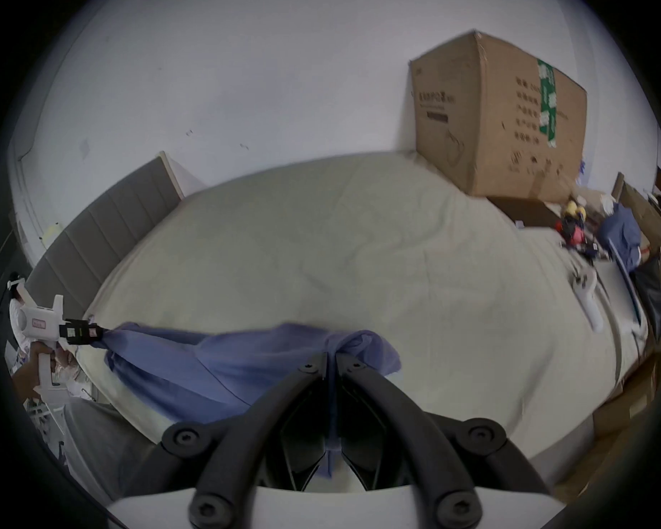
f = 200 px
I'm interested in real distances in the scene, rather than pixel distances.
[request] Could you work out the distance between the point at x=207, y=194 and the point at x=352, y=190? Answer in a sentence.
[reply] The direct distance between the point at x=207, y=194 and the point at x=352, y=190 works out to 0.849 m.
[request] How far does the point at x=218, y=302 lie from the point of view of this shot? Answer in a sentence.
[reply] The z-distance from the camera to the point at x=218, y=302 is 0.350 m.
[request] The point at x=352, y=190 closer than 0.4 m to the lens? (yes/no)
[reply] No.
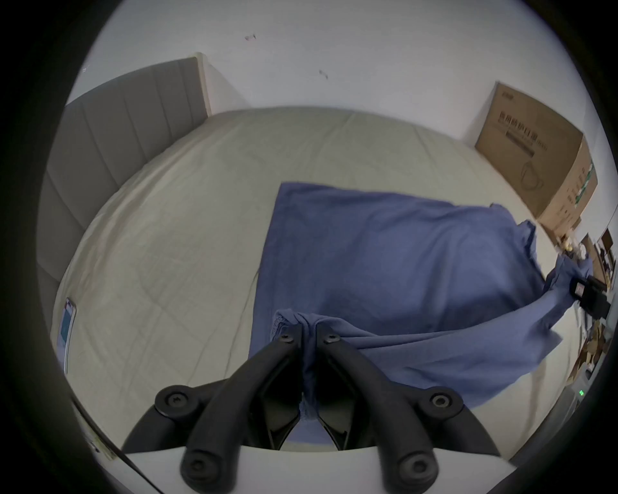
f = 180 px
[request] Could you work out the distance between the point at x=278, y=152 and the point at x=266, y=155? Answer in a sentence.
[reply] The direct distance between the point at x=278, y=152 and the point at x=266, y=155 works out to 0.027 m.
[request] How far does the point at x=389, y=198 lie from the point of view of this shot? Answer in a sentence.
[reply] The z-distance from the camera to the point at x=389, y=198 is 0.276 m.
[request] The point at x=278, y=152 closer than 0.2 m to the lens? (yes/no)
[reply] No.
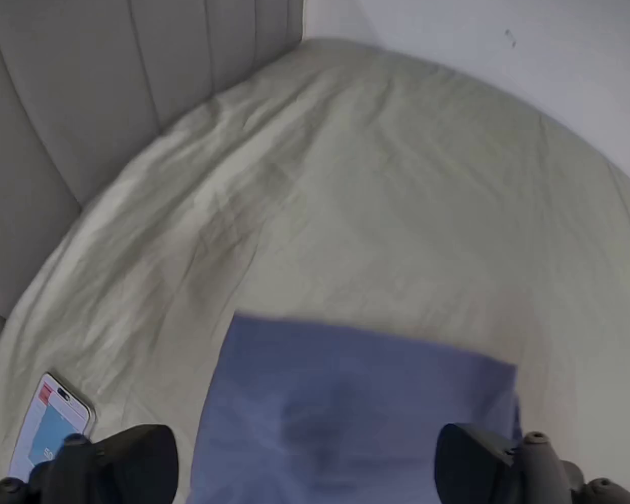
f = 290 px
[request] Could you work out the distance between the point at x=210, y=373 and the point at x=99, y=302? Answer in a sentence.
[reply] The direct distance between the point at x=210, y=373 and the point at x=99, y=302 works out to 0.138 m.
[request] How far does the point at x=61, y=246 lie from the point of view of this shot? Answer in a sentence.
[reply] The z-distance from the camera to the point at x=61, y=246 is 0.255 m.
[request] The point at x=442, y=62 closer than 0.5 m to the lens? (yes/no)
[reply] No.
